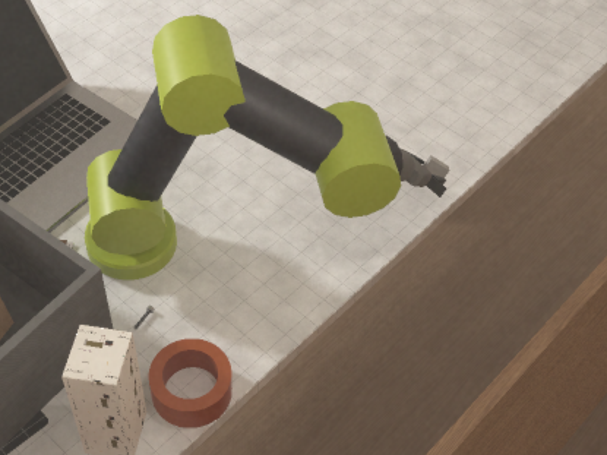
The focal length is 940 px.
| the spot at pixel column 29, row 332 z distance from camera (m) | 1.2 |
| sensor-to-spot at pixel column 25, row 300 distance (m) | 1.4 |
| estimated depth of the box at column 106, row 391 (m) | 1.1 |
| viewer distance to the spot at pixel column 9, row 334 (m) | 1.4 |
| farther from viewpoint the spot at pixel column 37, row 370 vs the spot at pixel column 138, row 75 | spot at pixel column 138, row 75 |
